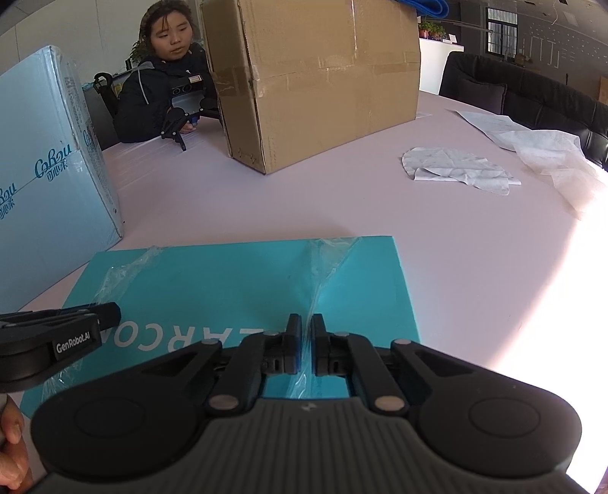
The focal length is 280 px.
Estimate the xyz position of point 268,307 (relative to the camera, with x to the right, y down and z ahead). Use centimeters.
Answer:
(-2.5, 3.6, 18.2)

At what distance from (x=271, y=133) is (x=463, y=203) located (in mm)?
262

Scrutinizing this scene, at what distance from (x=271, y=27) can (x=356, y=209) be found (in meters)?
0.252

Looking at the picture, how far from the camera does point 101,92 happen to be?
1.529 metres

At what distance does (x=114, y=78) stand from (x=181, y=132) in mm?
3119

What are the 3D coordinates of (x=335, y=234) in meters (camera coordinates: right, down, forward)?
(0.029, -0.018, 0.281)

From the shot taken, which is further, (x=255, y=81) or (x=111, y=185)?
(x=111, y=185)

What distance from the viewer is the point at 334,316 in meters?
0.172

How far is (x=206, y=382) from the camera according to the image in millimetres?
70

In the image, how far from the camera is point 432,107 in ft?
2.155

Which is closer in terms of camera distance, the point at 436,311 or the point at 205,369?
the point at 205,369

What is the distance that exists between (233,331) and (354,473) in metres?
0.146

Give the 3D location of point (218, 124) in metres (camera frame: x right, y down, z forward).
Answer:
(-0.224, -0.326, 0.644)

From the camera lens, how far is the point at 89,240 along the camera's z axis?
10.95 inches

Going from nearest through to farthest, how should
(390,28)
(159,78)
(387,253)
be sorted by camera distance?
1. (387,253)
2. (390,28)
3. (159,78)

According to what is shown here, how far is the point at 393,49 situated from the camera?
1.318 feet

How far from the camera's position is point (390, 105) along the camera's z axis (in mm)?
477

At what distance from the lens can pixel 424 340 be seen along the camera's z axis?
0.604 ft

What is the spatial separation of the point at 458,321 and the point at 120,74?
12.306 ft

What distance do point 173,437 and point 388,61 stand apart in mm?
559

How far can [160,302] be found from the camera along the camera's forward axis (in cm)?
19.2

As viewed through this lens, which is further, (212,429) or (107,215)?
(107,215)

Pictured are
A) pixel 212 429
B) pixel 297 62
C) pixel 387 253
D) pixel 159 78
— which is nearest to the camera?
pixel 212 429
